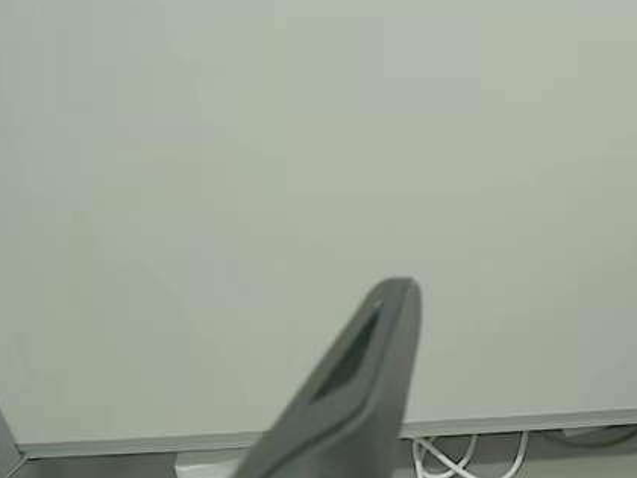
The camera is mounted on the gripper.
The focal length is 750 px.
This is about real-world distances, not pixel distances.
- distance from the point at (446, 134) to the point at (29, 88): 39 cm.
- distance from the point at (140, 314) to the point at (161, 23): 31 cm.
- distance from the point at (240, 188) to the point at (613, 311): 39 cm.
